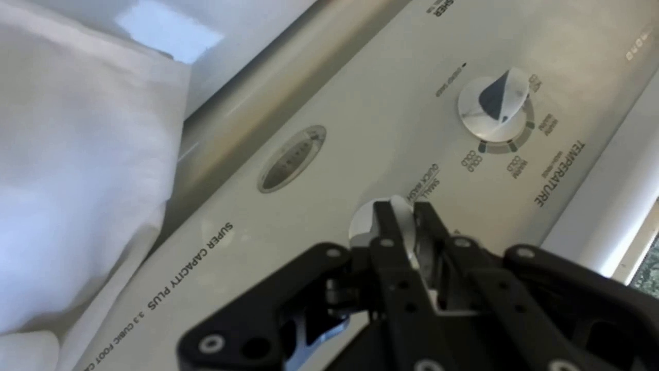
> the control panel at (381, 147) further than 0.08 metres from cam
Yes
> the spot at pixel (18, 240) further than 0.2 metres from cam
No
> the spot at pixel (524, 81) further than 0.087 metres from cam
Yes
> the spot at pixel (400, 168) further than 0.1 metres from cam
Yes
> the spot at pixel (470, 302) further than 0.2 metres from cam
No
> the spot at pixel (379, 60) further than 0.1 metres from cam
Yes
